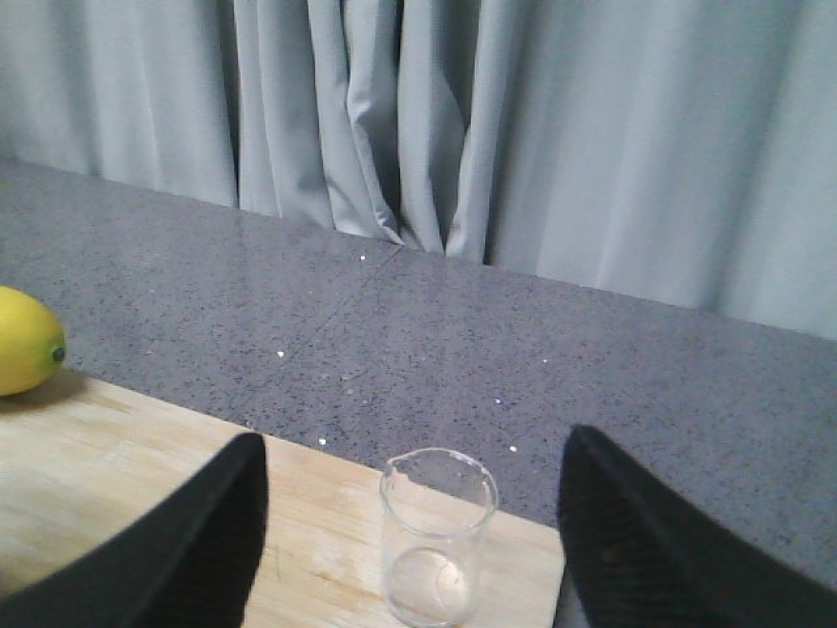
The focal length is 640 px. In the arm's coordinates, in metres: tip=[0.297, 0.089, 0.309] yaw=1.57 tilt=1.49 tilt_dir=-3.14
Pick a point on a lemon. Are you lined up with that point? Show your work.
Lemon: pixel (33, 349)
Going straight down, the gripper lands: below the image
Offset right in the image ≈ -0.214 m
Offset up in the image ≈ 0.225 m
Image right, in the arm's axes = (cos(yaw), sin(yaw)) = (cos(1.57), sin(1.57)) = (0.001, 1.000)
Image up, in the arm's axes = (-sin(yaw), cos(yaw)) = (-1.000, 0.001)
Move = offset right × image right + offset up × image up = -0.214 × (0.001, 1.000) + 0.225 × (-1.000, 0.001) = (-0.225, -0.214) m
Target = tip + move = (0.297, 0.089) + (-0.225, -0.214) = (0.072, -0.125) m
Distance to move = √((-0.225)² + (-0.214)²) = 0.311 m
Lined up (within 0.02 m)? 0.311 ≥ 0.02, so no
